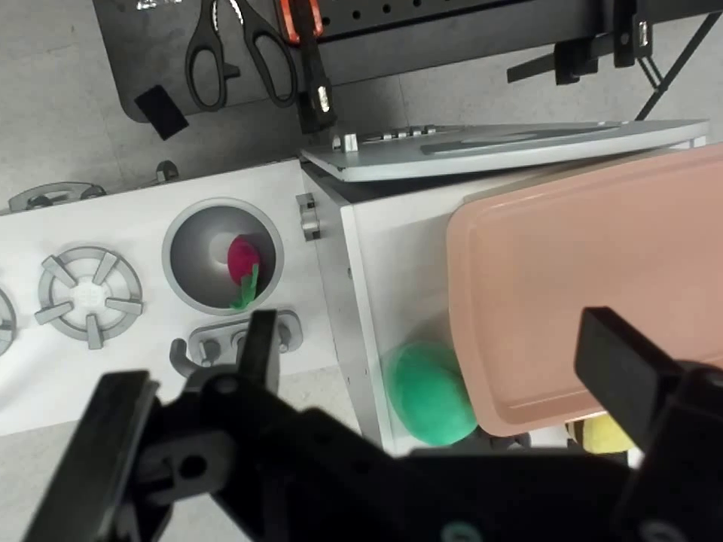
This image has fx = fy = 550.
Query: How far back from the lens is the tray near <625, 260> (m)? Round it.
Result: Roughly 0.34 m.
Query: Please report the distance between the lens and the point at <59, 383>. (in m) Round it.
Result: Roughly 0.76 m.
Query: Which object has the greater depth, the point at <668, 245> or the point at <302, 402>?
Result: The point at <302, 402>.
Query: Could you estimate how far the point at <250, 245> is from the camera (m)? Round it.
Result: Roughly 0.76 m.
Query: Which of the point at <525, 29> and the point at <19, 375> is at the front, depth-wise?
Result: The point at <525, 29>.
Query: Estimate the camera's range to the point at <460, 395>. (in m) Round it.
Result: Roughly 0.35 m.
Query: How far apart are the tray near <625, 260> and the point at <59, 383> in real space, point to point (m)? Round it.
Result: Roughly 0.74 m.
